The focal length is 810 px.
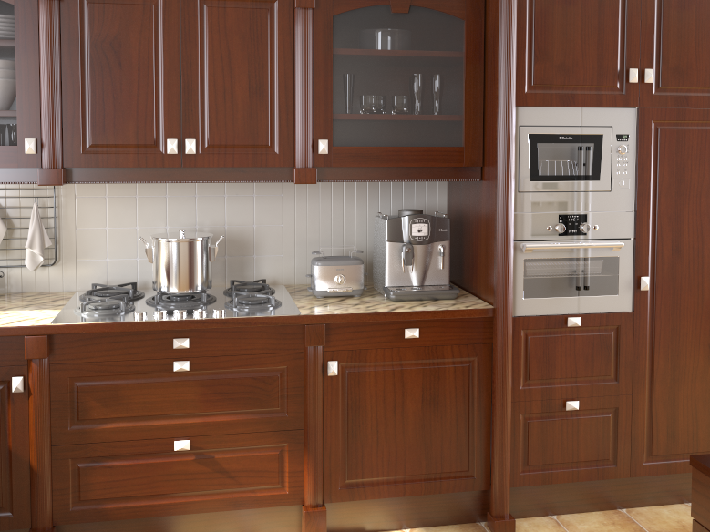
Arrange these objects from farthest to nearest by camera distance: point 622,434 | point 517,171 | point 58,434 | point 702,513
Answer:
1. point 622,434
2. point 517,171
3. point 58,434
4. point 702,513

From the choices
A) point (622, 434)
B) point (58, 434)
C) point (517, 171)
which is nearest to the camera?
point (58, 434)

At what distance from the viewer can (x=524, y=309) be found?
2.96m

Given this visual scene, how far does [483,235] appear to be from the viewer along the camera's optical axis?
3013 mm

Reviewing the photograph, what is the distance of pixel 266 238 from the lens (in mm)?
3318

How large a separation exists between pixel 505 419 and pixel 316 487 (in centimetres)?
70

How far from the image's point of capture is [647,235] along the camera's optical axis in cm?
301

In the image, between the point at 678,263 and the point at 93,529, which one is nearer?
the point at 93,529

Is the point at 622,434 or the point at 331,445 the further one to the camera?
the point at 622,434

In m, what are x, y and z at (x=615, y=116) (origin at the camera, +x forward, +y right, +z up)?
(2.92, 0.96, 0.55)

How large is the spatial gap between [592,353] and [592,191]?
23.8 inches

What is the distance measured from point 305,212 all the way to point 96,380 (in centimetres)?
108

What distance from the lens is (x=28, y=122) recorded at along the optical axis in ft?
8.69

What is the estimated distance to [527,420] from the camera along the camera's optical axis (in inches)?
119

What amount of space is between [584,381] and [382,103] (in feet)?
4.19

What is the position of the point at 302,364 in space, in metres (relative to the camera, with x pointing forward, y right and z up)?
(2.83, -0.18, -0.34)

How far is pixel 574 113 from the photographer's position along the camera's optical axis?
9.49 feet

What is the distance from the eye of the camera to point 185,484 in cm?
281

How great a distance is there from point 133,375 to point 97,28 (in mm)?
1167

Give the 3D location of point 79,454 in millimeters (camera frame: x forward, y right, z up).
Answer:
(2727, -907, -616)

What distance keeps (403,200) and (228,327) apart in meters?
1.02

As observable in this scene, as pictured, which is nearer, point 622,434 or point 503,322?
point 503,322

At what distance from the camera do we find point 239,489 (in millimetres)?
2856
